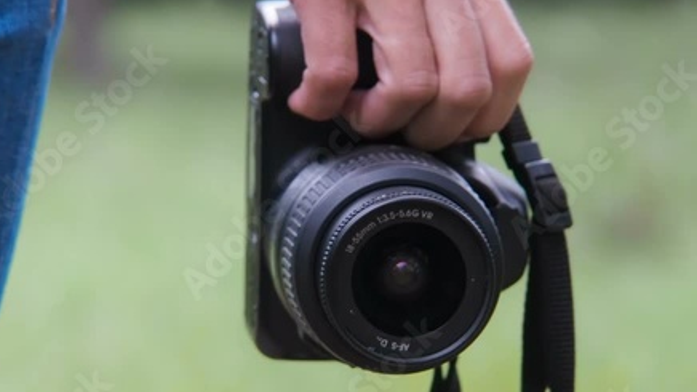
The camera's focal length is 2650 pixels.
| camera depth of the strap buckle at (539, 186) (millimetres) | 908 |
| depth at the spot at pixel (27, 128) (millimetres) | 756 |
| the camera at (366, 228) camera depth (millimetres) | 849 |
| Euclidean the strap buckle at (539, 186)–the camera at (366, 228) (millimetres) | 85 |
| 3D distance between the lens glass element at (408, 279) and the spot at pixel (424, 55) (millimetres) | 94 |
| the spot at pixel (27, 128) to the spot at pixel (333, 205) straight line (millimetres) | 139 |
